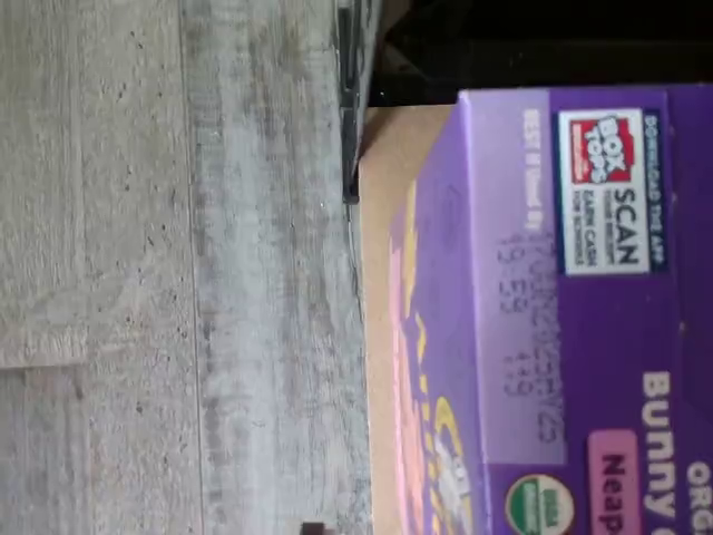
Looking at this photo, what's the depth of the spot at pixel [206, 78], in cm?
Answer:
37.4 cm
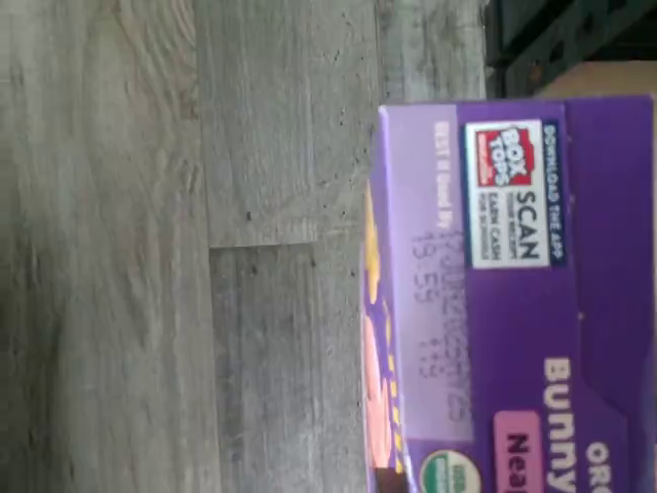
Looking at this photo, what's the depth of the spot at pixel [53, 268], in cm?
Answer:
47.0 cm
